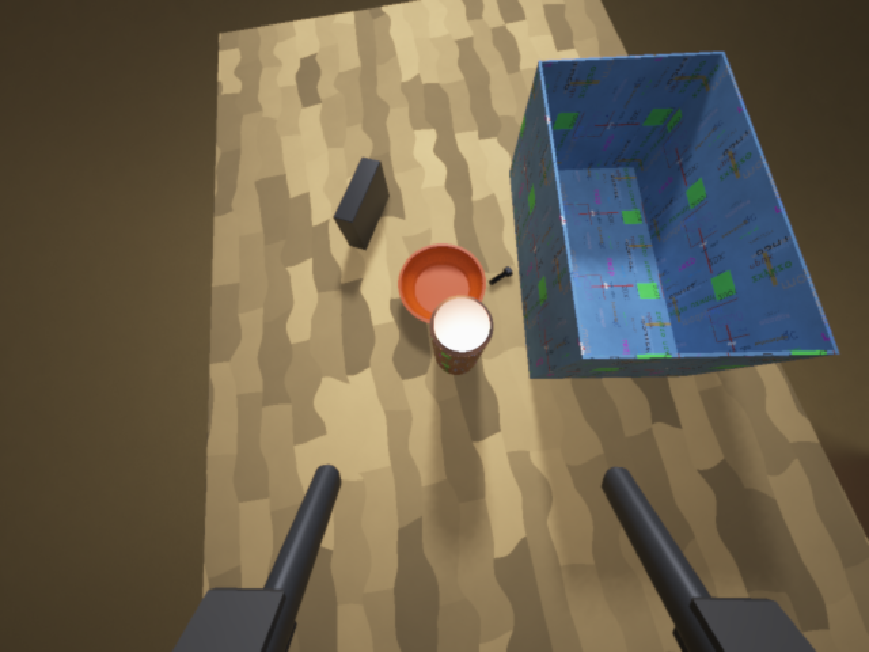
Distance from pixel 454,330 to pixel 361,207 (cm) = 21.9
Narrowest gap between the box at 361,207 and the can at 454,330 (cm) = 16.3
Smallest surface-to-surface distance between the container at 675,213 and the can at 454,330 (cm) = 6.0
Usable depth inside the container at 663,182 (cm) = 14.5
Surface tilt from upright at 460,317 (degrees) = 90
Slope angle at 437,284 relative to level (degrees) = 0
